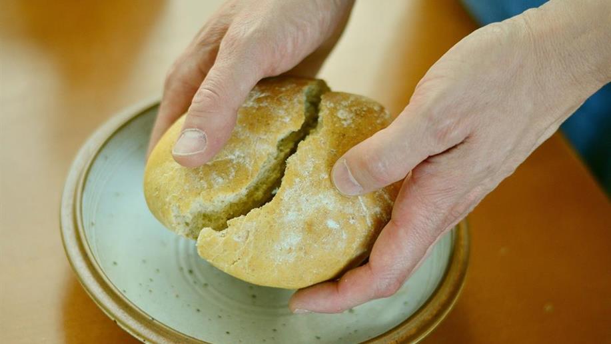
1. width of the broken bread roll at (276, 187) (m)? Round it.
About 0.11 metres, judging by the image.
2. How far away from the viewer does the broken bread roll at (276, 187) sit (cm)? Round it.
Around 40 centimetres.
